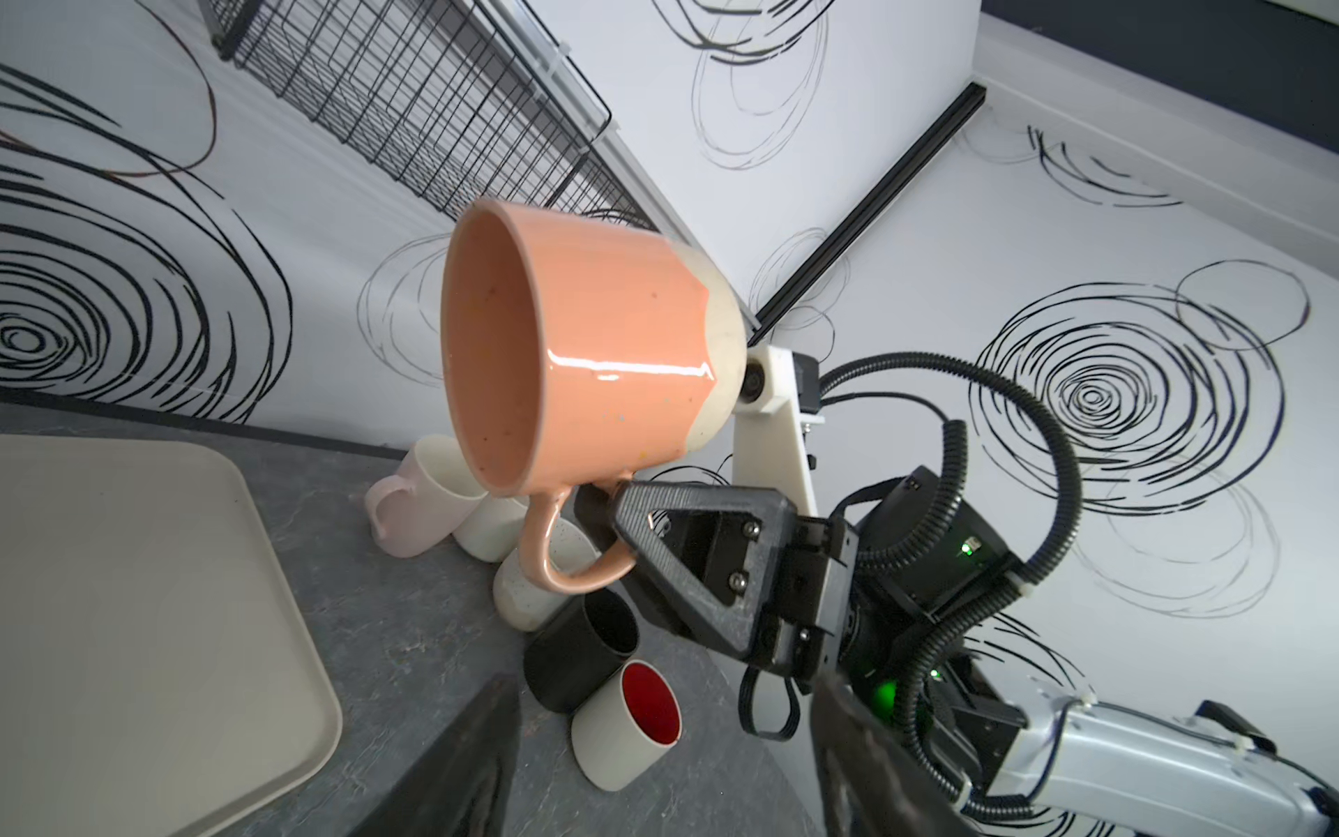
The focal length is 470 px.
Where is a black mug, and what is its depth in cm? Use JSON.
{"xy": [583, 643], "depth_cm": 45.5}
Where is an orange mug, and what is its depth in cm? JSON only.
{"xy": [593, 323], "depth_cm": 13.1}
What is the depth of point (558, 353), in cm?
12.5
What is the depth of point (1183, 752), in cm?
26.0
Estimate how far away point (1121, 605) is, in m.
0.605
